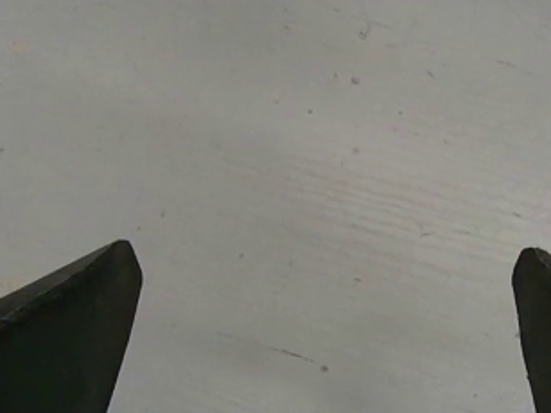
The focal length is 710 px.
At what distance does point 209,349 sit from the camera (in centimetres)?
26.9

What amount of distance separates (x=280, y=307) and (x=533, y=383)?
0.14 metres

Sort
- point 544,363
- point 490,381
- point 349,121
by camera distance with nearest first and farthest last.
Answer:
1. point 544,363
2. point 490,381
3. point 349,121

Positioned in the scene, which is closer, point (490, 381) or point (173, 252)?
point (490, 381)

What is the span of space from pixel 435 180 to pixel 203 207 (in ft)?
0.29

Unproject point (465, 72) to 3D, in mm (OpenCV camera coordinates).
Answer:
(75, -53, 270)

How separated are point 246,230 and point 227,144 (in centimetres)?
3.5

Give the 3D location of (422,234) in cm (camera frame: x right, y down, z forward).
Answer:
(5.6, 1.1, 26.4)

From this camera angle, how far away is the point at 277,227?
0.892 feet

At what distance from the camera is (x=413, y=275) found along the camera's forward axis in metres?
0.26

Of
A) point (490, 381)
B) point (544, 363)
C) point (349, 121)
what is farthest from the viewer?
point (349, 121)

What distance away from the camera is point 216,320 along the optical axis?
0.886 feet

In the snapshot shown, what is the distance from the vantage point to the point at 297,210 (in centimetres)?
27.2

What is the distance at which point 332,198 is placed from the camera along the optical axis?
0.27 meters

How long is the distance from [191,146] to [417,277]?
10.1 cm

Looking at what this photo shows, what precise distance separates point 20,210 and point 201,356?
0.09m

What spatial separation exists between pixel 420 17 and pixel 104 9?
0.13m

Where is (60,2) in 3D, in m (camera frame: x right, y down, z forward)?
(-0.088, -0.084, 0.296)

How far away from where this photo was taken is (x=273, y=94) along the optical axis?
0.917 ft

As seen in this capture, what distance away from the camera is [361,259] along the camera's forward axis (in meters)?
0.27

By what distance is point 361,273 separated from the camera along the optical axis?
26.5 cm

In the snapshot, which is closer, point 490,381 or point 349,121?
point 490,381

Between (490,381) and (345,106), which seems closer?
(490,381)
